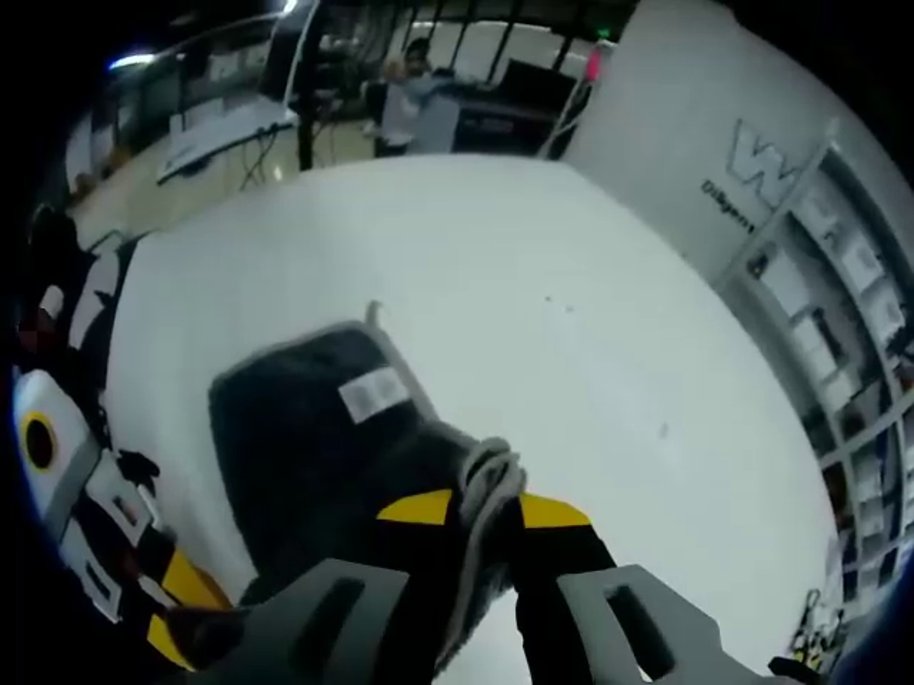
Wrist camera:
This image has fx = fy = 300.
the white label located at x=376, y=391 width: 3.0 cm
